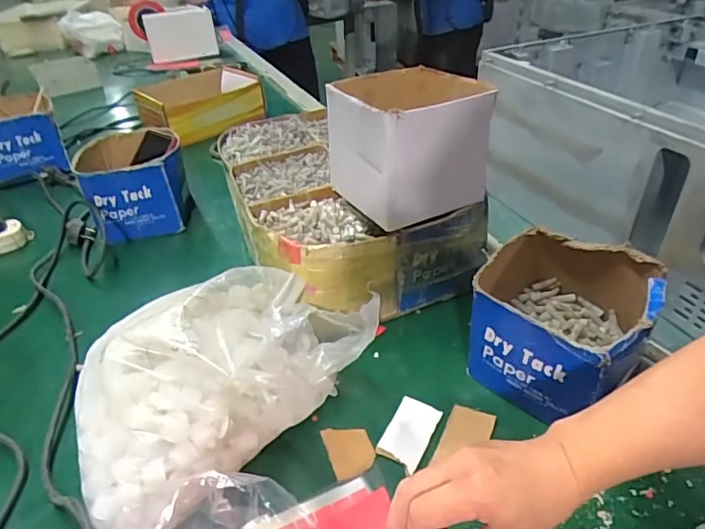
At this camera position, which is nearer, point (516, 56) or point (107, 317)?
point (107, 317)

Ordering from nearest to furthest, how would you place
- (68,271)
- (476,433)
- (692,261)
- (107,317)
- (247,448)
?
1. (247,448)
2. (476,433)
3. (692,261)
4. (107,317)
5. (68,271)

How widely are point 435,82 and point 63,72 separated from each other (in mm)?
1268

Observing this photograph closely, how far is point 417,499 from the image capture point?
0.304m

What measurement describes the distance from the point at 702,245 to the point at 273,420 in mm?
458

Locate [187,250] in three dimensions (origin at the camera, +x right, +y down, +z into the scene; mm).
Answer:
(-242, -21, 747)

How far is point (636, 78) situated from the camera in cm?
90.8

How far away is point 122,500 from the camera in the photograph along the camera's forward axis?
37.4 centimetres

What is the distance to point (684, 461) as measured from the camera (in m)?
0.289

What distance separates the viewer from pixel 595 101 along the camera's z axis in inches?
23.49

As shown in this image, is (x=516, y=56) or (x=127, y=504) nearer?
(x=127, y=504)

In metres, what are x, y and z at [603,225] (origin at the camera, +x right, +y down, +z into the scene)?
(0.311, -0.048, 0.630)

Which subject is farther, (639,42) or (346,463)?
(639,42)

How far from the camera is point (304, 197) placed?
1.999ft

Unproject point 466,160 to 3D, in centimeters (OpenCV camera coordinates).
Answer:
(11.9, -10.8, 53.0)

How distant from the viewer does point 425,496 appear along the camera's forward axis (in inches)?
11.88

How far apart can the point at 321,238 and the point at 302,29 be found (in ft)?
5.608

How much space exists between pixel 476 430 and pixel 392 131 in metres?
0.281

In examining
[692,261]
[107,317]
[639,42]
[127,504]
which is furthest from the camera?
[639,42]

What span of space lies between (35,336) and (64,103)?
3.187 feet

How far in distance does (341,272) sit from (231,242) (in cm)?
27.6

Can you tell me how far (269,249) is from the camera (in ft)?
1.791

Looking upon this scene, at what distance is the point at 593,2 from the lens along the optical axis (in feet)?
7.946
